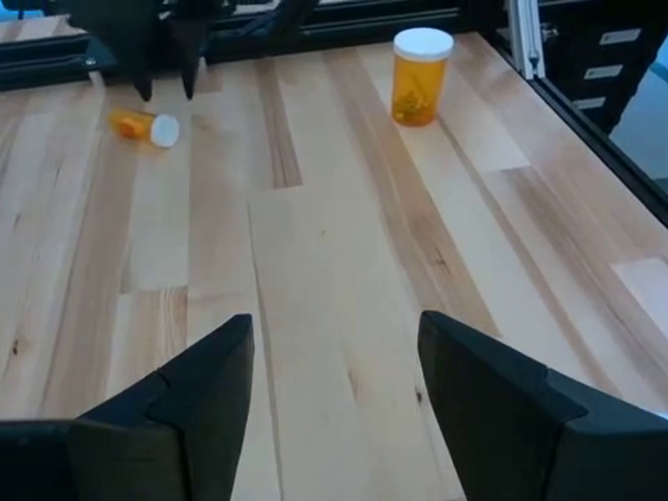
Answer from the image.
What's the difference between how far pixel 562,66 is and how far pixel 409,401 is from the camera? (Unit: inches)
13.1 in
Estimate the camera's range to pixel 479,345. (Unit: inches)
3.4 in
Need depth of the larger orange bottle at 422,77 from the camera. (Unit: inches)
14.3 in
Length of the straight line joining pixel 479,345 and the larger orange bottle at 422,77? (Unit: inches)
12.6 in
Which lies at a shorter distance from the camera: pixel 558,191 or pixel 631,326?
pixel 631,326
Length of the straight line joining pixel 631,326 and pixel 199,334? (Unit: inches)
9.7 in
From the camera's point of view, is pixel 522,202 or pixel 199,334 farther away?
pixel 522,202
